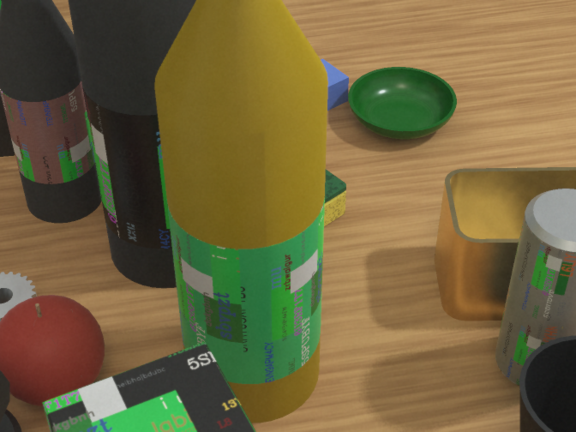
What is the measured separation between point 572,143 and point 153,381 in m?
0.526

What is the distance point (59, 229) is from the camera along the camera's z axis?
30.54 inches

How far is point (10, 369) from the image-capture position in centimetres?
61.7

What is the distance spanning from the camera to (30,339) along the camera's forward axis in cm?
61.5

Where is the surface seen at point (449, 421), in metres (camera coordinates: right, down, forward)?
(0.102, 0.129, 0.648)

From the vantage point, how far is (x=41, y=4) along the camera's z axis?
0.673 meters

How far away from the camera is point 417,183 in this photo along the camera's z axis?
81.3 cm

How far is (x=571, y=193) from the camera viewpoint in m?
0.604

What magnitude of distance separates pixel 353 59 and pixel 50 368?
45.0 cm

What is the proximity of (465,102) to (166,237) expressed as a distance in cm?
32.6

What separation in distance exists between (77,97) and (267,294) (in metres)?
0.242

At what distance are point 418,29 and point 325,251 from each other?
0.312 metres

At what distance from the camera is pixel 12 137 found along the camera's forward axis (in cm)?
74.0

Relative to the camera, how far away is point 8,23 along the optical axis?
2.216 feet

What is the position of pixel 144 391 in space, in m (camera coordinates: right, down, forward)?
(-0.060, 0.073, 0.427)

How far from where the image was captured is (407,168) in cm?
82.7

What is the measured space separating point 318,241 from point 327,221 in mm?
202

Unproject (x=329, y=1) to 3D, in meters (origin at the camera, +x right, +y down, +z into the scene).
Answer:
(0.041, -0.212, 1.013)
